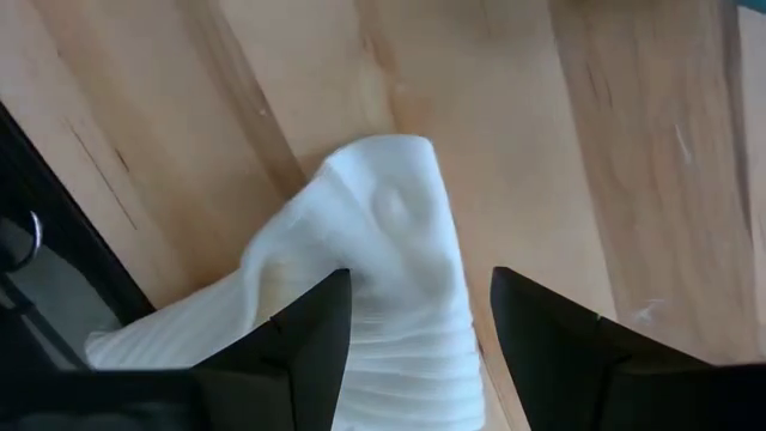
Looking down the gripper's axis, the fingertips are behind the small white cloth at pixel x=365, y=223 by 2 centimetres.
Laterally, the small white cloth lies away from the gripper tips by 2 centimetres to the left.
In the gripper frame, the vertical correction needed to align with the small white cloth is 1 centimetre up.
